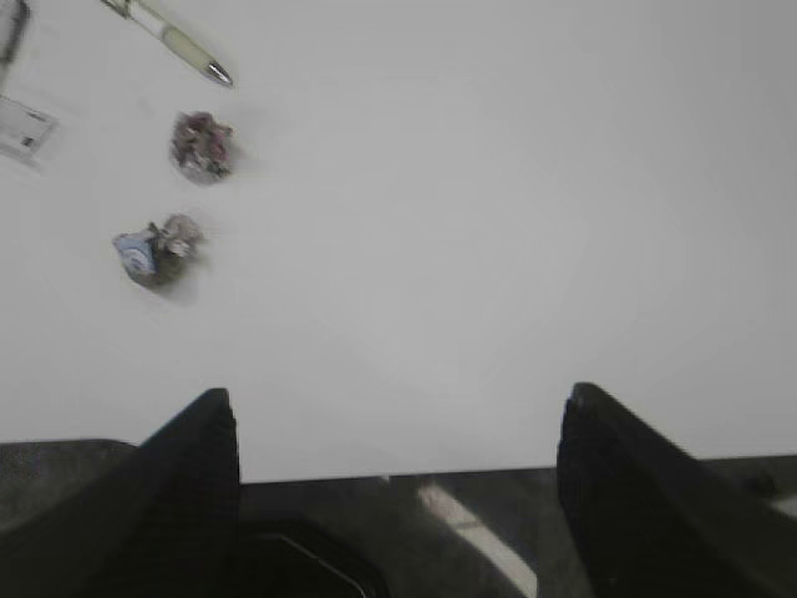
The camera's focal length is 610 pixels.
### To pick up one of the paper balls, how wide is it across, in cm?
I'd put it at 3.8cm.

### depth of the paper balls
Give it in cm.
I'd say 31.9cm.

